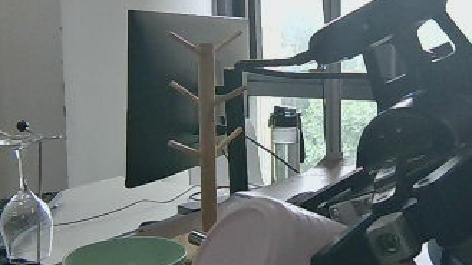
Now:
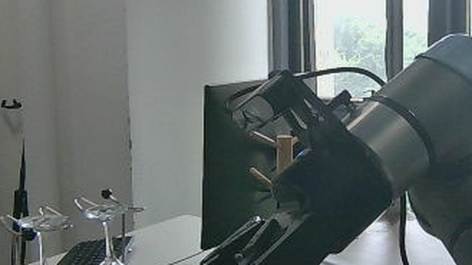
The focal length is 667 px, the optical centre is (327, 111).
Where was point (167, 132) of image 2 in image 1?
[105, 98]
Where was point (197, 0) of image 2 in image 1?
out of view
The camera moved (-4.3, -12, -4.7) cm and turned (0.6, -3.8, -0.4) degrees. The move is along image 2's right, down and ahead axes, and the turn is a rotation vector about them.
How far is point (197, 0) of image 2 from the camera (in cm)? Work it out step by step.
Match in image 1: out of view, so can't triangulate
Depth by eye ≈ 291.4 cm
